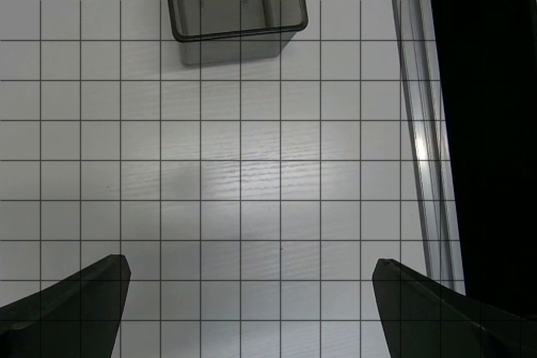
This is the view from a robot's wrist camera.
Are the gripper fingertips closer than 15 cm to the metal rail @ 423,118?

No.

